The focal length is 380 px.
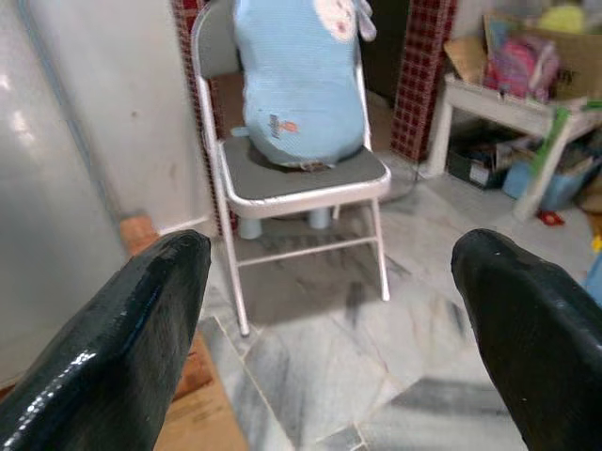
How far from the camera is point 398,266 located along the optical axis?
48.05 inches

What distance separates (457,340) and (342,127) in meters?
0.634

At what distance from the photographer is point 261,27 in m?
0.856

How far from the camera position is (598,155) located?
138.2 centimetres

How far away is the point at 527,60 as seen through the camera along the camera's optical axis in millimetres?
1248

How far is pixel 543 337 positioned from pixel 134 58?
1.064 metres

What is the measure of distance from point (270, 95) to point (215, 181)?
10.02 inches

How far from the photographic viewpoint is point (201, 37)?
90.4 centimetres

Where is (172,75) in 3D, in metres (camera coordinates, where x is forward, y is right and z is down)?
(0.994, -0.335, -0.387)

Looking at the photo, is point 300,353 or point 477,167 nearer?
point 300,353

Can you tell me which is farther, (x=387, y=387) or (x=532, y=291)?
(x=387, y=387)

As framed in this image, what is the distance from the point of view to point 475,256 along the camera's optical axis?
0.090 m

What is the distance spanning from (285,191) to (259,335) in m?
0.428

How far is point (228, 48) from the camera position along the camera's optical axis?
91.9 cm

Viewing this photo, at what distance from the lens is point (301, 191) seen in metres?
0.832

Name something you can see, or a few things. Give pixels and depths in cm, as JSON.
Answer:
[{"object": "white folding chair", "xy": [301, 179], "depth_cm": 86.2}]

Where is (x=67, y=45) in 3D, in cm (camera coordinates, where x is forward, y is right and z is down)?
(85.4, -52.6, -40.1)
